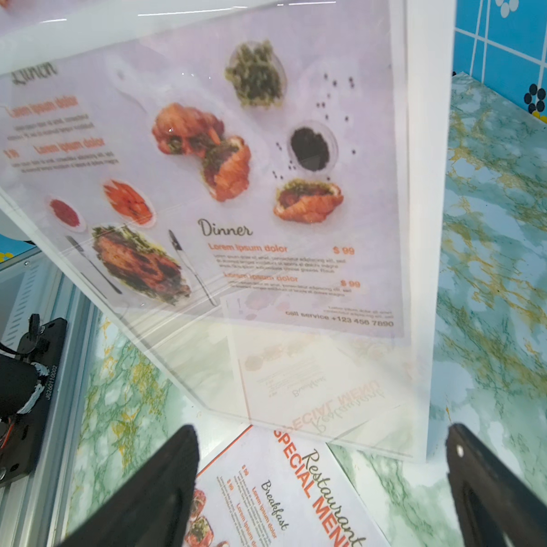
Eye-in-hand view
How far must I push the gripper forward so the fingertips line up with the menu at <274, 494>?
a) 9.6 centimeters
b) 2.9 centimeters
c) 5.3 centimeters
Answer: a
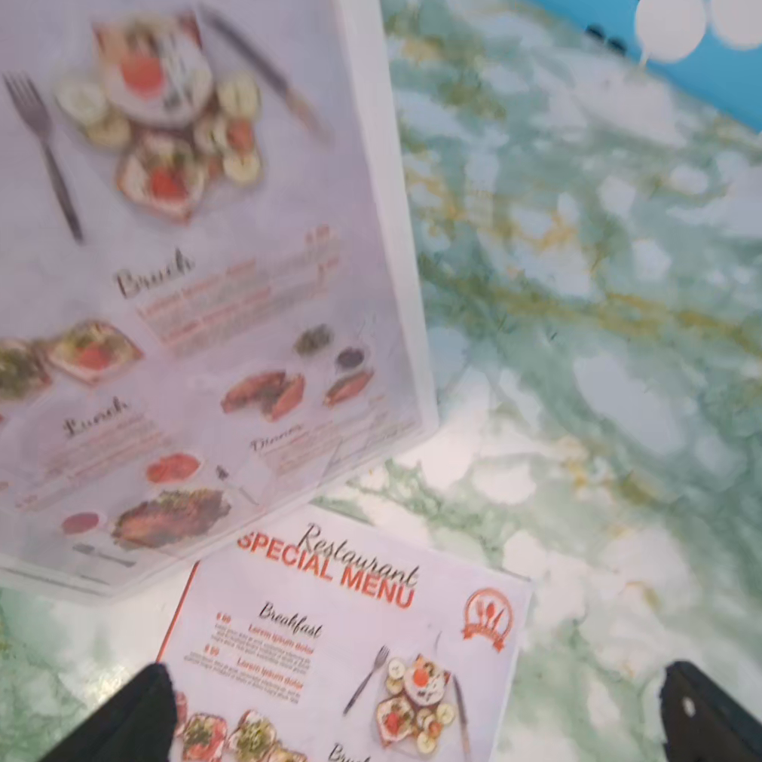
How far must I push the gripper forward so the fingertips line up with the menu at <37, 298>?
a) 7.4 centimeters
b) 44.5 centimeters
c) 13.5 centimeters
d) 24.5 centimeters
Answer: a
